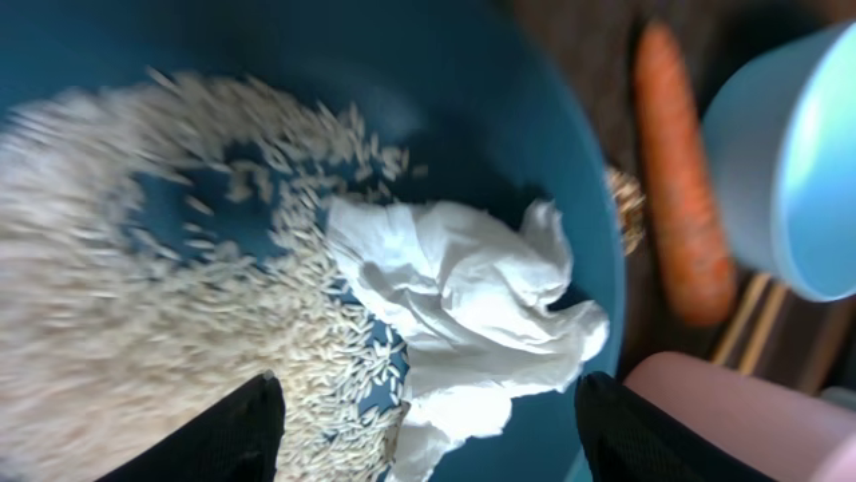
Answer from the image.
From the orange carrot, which vertical direction in the image leads to the light blue bowl at (780, 119)? Say up or down. Format: JSON
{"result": "up"}
Which way sideways should the orange carrot move so that it sits halfway across the photo horizontally? Format: JSON
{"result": "left"}
